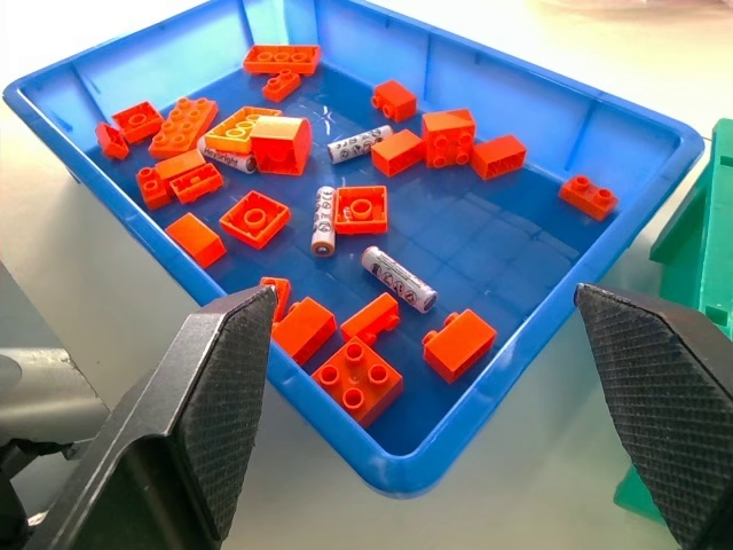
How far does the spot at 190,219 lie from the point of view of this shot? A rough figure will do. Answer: About 26cm from the camera.
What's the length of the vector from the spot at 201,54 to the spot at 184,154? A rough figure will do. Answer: They're about 11cm apart.
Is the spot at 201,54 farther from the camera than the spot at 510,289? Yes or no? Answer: yes
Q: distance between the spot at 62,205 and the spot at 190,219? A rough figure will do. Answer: It comes to 11cm.
